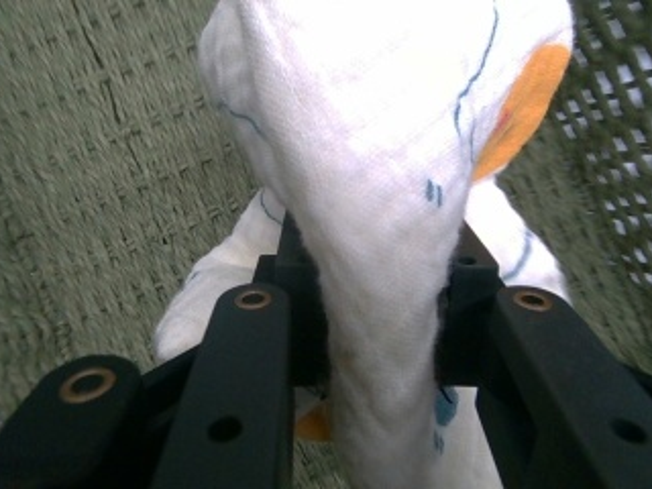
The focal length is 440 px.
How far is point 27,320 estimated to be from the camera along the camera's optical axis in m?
0.175

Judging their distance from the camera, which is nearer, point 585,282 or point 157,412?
point 157,412

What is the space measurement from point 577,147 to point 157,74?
200 mm

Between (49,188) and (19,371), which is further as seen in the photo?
(49,188)

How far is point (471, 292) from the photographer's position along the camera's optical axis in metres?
0.082

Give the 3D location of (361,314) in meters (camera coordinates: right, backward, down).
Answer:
(0.007, -0.081, 0.013)

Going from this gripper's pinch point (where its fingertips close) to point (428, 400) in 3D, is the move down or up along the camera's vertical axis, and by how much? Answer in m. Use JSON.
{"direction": "down", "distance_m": 0.030}

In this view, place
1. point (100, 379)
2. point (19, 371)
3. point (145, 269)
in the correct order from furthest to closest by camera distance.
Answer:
point (145, 269)
point (19, 371)
point (100, 379)

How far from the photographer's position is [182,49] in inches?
8.18

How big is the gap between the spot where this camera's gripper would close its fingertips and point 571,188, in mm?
151

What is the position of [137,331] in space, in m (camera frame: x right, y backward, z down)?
(-0.083, -0.196, 0.038)

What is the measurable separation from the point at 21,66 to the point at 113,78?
41mm

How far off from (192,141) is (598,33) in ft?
0.579

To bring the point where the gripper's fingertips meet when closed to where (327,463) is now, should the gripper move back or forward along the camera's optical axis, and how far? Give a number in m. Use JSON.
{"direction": "forward", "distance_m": 0.084}

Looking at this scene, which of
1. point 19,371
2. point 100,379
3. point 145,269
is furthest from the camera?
point 145,269

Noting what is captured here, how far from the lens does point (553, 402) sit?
5.6cm

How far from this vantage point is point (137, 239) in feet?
0.654

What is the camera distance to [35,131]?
0.201 m

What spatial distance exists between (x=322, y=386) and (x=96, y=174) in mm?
160

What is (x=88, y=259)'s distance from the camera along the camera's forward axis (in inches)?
7.78

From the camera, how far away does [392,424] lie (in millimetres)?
88

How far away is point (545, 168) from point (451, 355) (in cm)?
16.3

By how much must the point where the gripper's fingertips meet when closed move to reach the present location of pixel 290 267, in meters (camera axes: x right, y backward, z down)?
(-0.020, 0.027, 0.002)

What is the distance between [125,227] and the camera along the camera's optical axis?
0.655 feet

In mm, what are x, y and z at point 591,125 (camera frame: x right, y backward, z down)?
(118, -192, -53)

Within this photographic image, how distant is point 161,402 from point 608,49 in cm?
19.8

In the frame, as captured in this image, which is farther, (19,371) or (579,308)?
(579,308)
